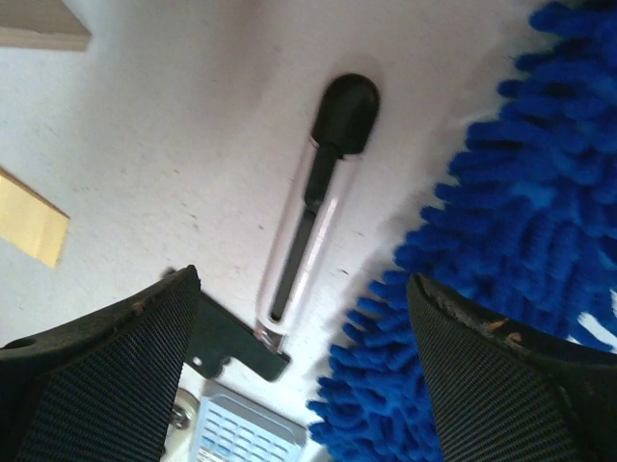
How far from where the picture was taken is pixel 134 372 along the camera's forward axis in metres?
0.095

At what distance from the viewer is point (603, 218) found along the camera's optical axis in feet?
0.433

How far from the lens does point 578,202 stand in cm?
13.5

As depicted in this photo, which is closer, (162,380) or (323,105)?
(162,380)

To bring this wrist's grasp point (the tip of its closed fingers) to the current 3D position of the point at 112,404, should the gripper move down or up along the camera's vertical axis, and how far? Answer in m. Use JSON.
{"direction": "down", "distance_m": 0.021}

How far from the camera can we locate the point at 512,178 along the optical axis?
0.144 meters

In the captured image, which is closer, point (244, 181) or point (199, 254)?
point (244, 181)

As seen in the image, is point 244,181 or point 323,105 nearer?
point 323,105

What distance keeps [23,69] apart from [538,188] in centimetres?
28.9

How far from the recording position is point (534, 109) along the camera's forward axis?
13.0 cm

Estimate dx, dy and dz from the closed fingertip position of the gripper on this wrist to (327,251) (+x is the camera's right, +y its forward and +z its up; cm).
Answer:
(1.3, 6.3, 0.8)

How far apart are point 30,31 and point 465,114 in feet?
0.672

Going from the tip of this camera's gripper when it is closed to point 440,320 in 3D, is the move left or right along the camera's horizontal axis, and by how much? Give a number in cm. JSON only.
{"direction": "right", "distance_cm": 4.2}

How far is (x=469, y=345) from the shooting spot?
96mm

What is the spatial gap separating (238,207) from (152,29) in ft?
0.336

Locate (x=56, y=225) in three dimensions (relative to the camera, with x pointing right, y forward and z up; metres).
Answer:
(-0.181, 0.273, 0.007)

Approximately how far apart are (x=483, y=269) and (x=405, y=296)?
3.8cm

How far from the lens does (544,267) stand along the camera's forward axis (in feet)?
0.483

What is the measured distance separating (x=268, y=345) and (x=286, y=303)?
3.7 cm

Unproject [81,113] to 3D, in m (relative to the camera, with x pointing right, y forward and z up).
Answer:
(-0.138, 0.231, 0.075)

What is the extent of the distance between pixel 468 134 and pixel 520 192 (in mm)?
31

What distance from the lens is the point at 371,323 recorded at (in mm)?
204

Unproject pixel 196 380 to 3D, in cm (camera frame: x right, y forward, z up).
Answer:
(-8.5, 29.0, -11.1)

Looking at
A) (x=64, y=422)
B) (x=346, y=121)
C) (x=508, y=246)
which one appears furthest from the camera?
(x=346, y=121)

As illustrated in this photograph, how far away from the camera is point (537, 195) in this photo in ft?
0.469

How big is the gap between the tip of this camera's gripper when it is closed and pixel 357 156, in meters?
0.066

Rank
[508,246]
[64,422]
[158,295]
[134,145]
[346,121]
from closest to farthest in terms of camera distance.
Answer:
[64,422]
[158,295]
[508,246]
[346,121]
[134,145]
